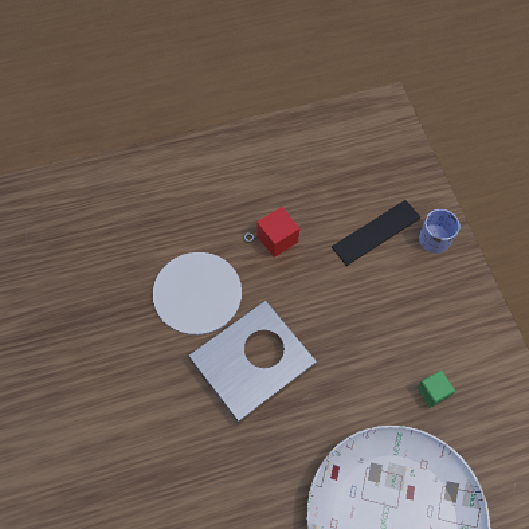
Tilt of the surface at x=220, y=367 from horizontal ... 0°
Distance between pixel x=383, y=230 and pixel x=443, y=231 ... 2.6 inches
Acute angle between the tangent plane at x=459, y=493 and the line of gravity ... 68°
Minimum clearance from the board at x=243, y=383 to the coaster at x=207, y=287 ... 0.3 inches
